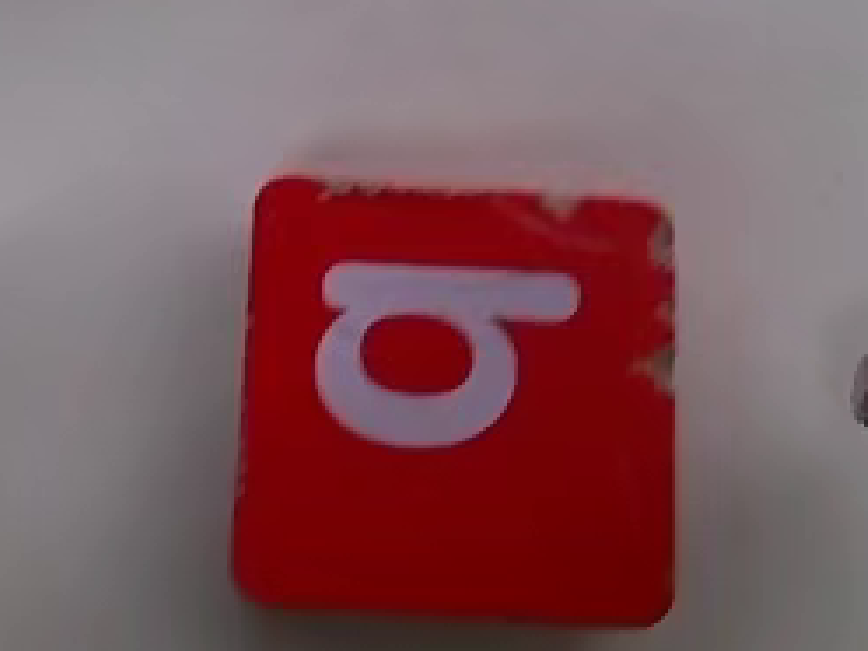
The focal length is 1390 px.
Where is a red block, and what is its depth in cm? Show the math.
Position in the image: (460, 355)
Edges: (247, 390), (673, 416)
Size in the image = √((673 - 247)² + (416 - 390)²) = 427 px
True size ≈ 2.9 cm
Distance = focal length · true size / size in the image = 1390 · 2.9 / 427 = 9.4 cm
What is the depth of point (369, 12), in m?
0.111
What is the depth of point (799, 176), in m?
0.108
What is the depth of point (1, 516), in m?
0.101
